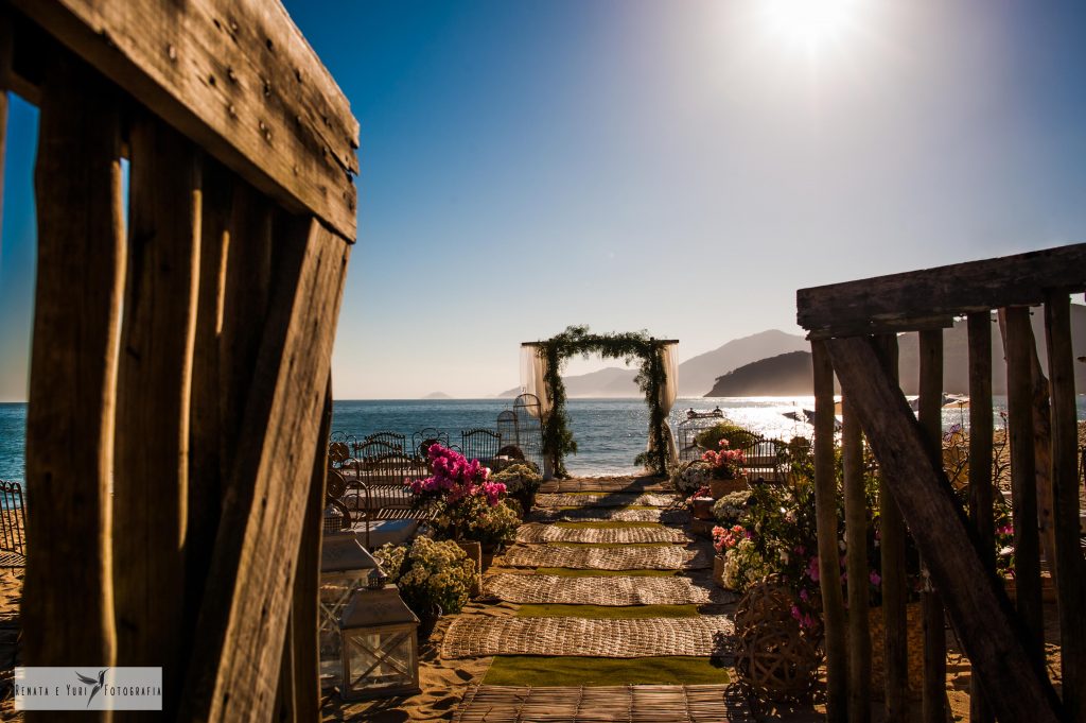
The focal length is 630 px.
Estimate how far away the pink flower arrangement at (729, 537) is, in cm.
605.5
